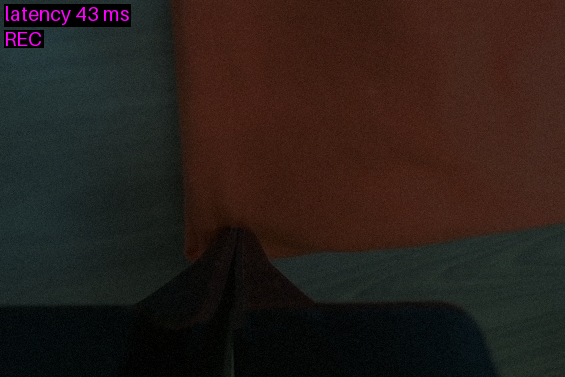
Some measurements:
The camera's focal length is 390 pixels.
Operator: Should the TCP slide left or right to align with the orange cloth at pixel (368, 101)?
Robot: right
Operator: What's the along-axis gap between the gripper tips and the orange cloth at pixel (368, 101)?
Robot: 4.0 cm
